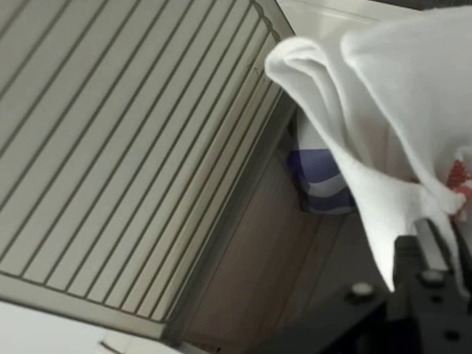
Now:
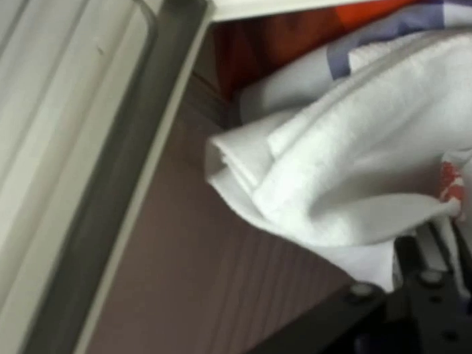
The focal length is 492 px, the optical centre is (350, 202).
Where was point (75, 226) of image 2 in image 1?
[253, 154]
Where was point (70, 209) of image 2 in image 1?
[254, 147]
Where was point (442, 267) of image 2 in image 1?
on the gripper
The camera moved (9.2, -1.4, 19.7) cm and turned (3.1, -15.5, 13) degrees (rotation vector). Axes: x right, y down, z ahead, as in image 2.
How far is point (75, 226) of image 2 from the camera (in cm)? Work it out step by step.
Match in image 1: (253, 154)
Lens distortion: small
Corrected for the turn = (253, 154) rotated by (-3.1, 15.5, -13) degrees = (381, 189)
Shift in x = 381 − 75 = 306 px
Pixels from centre = 381 − 350 = 31 px
Depth = (focal length × move right − pixels from centre × move ahead) ÷ shift = (492 × 9.2 − 31 × 19.7) ÷ 306 = (4526.4 − 610.7) ÷ 306 = 3915.7 ÷ 306 = 12.8 cm
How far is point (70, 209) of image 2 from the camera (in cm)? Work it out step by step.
Match in image 1: (254, 147)
Lens distortion: small
Corrected for the turn = (254, 147) rotated by (-3.1, 15.5, -13) degrees = (381, 182)
Shift in x = 381 − 70 = 311 px
Pixels from centre = 381 − 350 = 31 px
Depth = (focal length × move right − pixels from centre × move ahead) ÷ shift = (492 × 9.2 − 31 × 19.7) ÷ 311 = (4526.4 − 610.7) ÷ 311 = 3915.7 ÷ 311 = 12.6 cm
